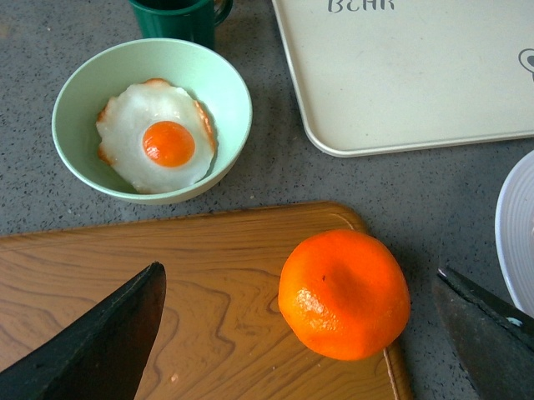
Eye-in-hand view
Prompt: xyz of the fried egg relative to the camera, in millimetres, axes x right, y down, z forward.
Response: (-78, -49, 242)

